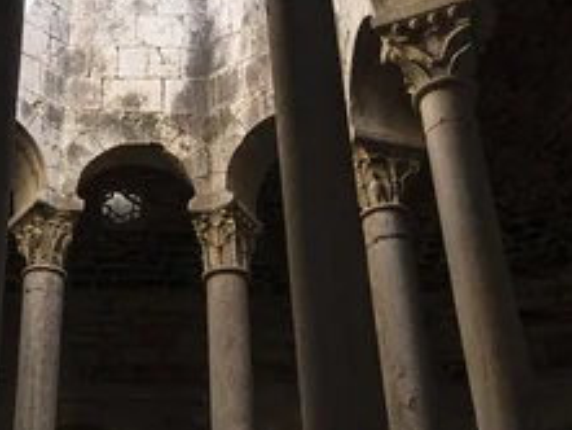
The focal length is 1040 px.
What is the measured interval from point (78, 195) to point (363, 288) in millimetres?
5471

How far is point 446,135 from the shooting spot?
6.08 metres

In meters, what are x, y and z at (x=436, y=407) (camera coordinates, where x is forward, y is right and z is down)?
(6.71, 0.91, 1.19)

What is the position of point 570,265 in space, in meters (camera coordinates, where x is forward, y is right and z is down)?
(11.06, 2.83, 0.49)

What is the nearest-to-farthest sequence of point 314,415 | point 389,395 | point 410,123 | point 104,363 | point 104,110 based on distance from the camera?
point 314,415, point 389,395, point 410,123, point 104,110, point 104,363

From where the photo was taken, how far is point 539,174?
32.0 feet

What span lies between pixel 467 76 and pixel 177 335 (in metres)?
6.21

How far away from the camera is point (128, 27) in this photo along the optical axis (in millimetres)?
10024

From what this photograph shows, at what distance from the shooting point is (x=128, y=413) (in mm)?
11270

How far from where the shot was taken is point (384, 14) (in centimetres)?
629

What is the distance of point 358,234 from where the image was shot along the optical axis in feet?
14.4

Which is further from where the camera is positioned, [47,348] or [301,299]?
[47,348]

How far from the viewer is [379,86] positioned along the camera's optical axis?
7939 millimetres

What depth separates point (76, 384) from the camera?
11.3 meters

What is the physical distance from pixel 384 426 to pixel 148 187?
6.63 metres

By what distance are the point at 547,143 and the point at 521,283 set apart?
2.34 m

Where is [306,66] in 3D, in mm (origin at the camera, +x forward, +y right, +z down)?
(4650, 88, -663)

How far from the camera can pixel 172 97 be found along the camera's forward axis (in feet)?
31.7

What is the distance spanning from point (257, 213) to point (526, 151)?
8.23ft

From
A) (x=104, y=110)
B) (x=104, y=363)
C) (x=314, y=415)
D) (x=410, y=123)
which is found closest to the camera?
(x=314, y=415)

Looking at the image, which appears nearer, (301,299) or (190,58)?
(301,299)

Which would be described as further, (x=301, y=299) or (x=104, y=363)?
(x=104, y=363)

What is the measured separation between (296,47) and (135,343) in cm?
736
